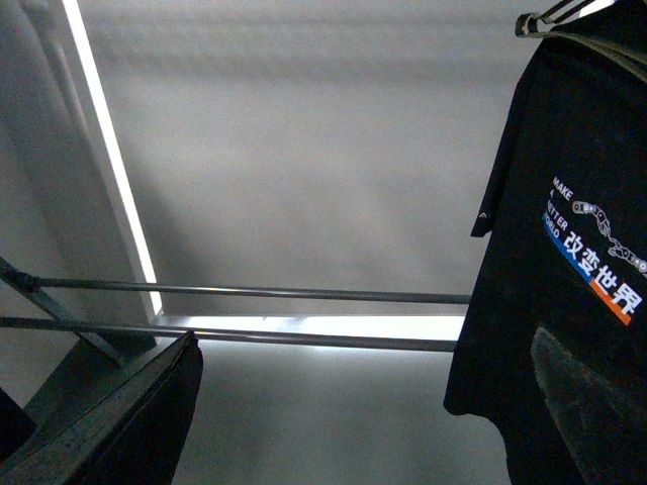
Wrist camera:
distance camera to the printed shirt at pixel x=566, y=253: 57 cm
the surface at x=484, y=287 distance from the printed shirt at pixel x=566, y=253: 19 cm
sensor-to-surface at x=118, y=421 distance: 7 cm
